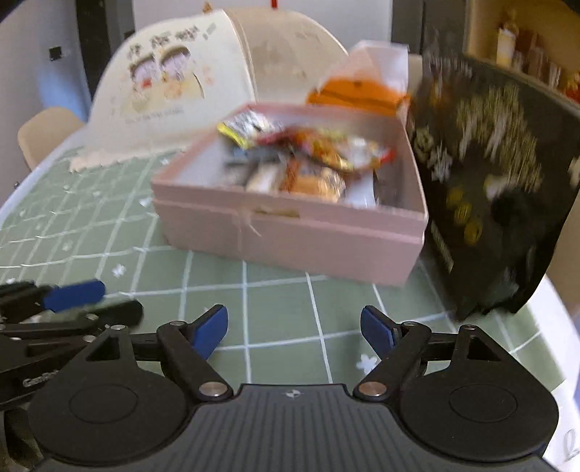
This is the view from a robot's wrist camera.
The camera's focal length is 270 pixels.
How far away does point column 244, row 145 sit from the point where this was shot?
approx. 0.28 m
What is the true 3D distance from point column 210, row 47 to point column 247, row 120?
approx. 0.19 m
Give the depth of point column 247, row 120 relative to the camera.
approx. 0.28 m
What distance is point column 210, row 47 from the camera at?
approx. 0.32 m
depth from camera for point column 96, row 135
approx. 0.37 m
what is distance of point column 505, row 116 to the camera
approx. 0.12 m
